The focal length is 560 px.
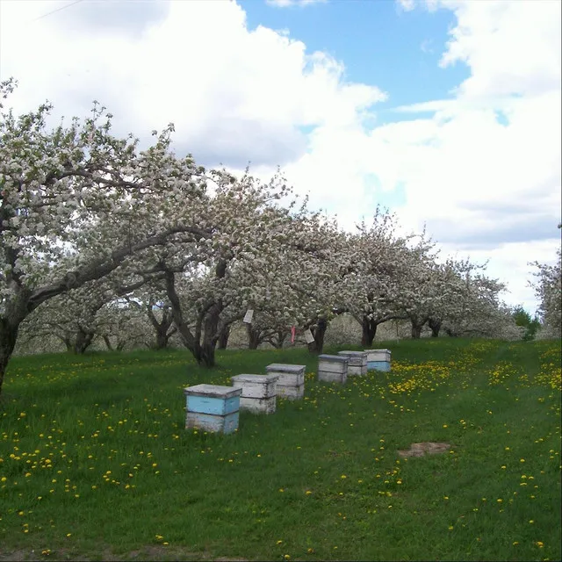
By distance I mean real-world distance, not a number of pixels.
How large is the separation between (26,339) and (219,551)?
28398 mm

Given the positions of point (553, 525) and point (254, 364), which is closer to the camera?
point (553, 525)

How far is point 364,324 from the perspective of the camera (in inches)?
1222

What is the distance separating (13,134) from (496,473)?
12.2 meters

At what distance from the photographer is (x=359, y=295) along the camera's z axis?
2388 cm

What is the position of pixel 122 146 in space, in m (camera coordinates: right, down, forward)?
(-3.68, -3.13, 12.97)

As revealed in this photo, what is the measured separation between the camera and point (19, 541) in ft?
22.9

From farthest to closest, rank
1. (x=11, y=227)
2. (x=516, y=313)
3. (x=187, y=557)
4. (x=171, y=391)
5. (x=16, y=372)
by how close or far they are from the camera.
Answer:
1. (x=516, y=313)
2. (x=16, y=372)
3. (x=171, y=391)
4. (x=11, y=227)
5. (x=187, y=557)

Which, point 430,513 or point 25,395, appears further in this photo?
point 25,395

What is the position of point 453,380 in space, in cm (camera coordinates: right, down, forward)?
(590, 341, 1909)

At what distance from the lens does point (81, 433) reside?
1083cm

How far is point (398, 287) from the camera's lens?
28.2 meters

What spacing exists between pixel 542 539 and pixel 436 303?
26.4 m

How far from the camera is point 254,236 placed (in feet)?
47.7

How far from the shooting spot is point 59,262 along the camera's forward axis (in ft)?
51.4

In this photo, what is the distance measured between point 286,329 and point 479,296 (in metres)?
25.0

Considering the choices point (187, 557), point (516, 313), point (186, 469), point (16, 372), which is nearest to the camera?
point (187, 557)

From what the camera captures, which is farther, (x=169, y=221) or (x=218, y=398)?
(x=169, y=221)

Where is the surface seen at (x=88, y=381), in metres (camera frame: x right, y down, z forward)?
(-5.73, 2.99, 16.61)

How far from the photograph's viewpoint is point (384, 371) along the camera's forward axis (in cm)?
2092

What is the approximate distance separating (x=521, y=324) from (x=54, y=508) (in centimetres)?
6398

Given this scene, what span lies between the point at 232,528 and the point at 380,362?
1489 centimetres

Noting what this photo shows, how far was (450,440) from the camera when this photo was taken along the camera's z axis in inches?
445
